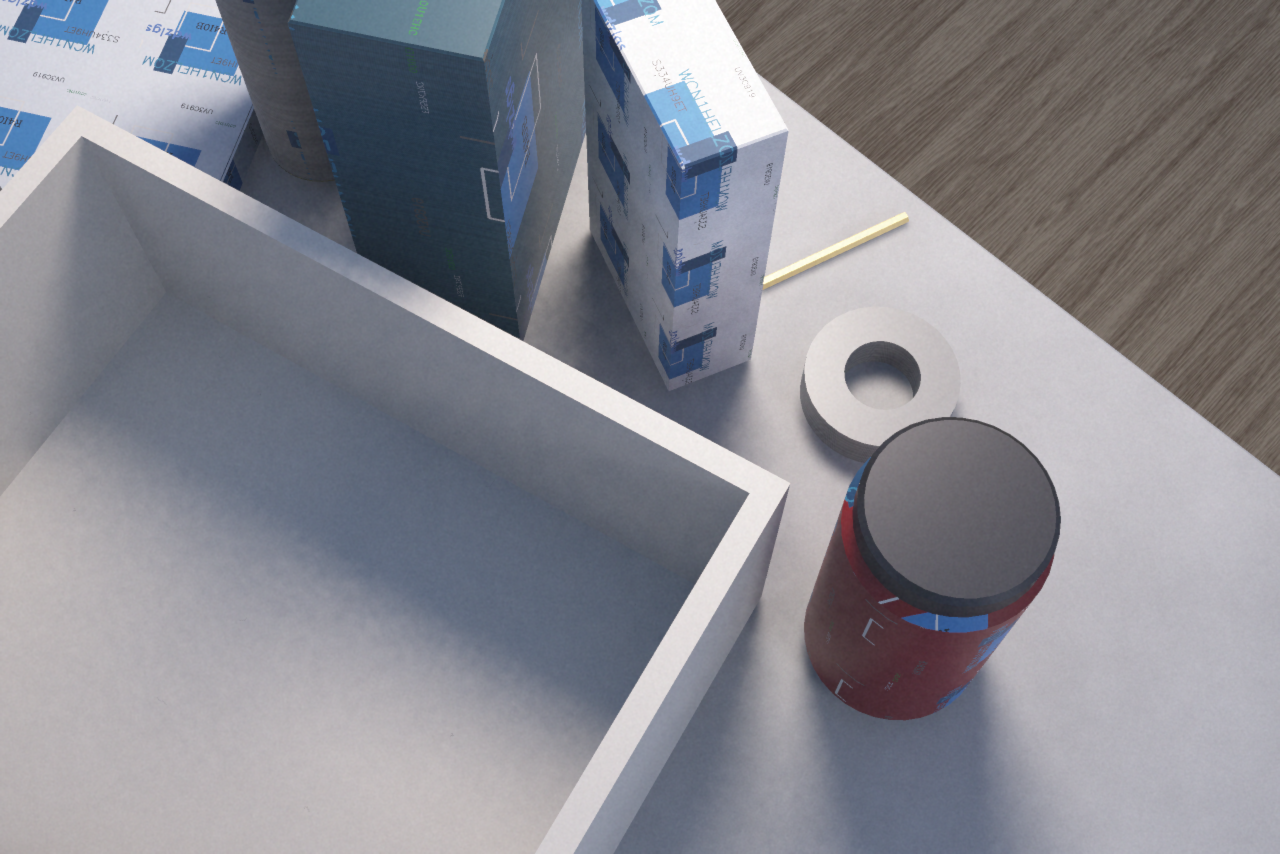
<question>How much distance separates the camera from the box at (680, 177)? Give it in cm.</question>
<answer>51.9 centimetres</answer>
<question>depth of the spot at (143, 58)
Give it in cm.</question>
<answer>71.1 centimetres</answer>
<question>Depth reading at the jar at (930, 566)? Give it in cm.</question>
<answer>48.6 centimetres</answer>
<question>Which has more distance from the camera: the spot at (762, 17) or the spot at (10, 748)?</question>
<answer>The spot at (762, 17)</answer>
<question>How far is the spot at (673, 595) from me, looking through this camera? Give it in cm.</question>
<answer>62.6 centimetres</answer>
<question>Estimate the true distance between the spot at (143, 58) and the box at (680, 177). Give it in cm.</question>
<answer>31.8 centimetres</answer>
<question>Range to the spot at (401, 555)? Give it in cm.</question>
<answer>63.2 centimetres</answer>
